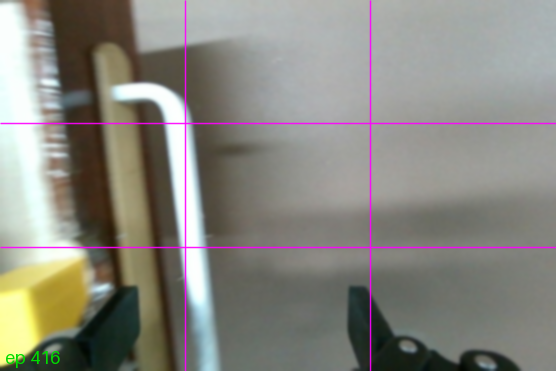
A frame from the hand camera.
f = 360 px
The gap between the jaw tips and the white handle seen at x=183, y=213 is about 4.9 centimeters.
